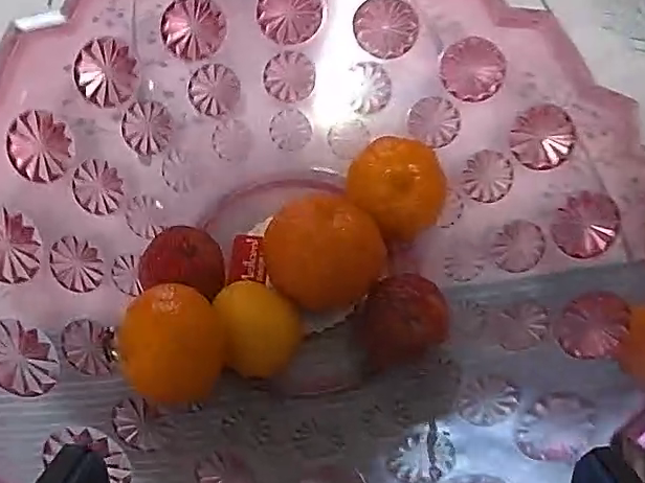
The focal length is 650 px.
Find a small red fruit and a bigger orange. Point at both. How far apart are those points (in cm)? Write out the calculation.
Small red fruit: at (181, 255), depth ≈ 23.0 cm
Bigger orange: at (321, 246), depth ≈ 22.8 cm
Difference across the image ≈ 5.1 cm
Depth difference = 23.0 - 22.8 = 0.2 cm
Straight-line distance = √(difference across the image² + depth difference²) = √(5.1² + 0.2²) = 5.1 cm
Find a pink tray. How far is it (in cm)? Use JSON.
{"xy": [217, 81], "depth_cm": 27.1}
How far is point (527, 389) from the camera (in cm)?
22.7
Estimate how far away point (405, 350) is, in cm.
23.3
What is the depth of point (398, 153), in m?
0.249
